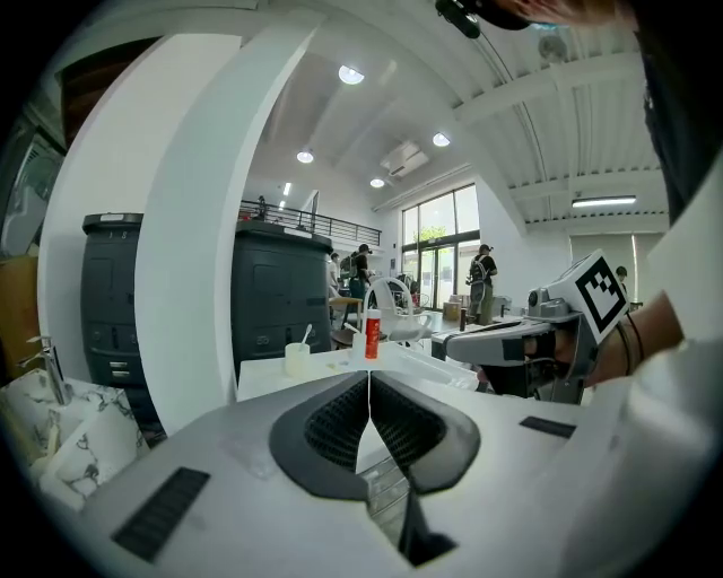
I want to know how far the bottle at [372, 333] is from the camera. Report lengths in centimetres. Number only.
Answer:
69.7
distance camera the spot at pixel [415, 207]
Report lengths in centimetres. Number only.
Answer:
642.3
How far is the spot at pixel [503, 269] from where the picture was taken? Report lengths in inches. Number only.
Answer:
146.9
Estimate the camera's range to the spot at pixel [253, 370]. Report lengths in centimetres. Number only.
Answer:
46.6
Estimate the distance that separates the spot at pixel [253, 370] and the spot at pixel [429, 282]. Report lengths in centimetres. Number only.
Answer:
629.3
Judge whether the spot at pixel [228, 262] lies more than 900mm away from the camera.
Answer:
no
